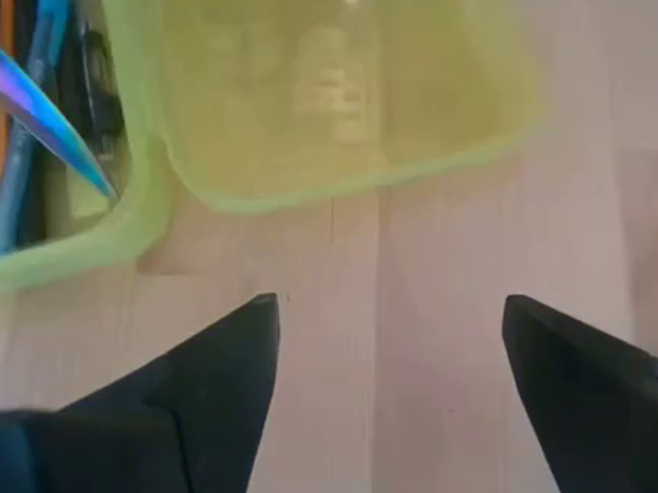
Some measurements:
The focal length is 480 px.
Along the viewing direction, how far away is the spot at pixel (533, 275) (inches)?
Around 7in.
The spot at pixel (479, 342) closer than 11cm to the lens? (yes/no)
no
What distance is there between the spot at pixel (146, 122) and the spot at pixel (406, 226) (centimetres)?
approx 12cm
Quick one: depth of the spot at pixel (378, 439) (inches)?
7in or so.
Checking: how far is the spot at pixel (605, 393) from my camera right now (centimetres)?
About 7cm from the camera.
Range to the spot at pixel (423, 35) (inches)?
I'd estimate 8in.
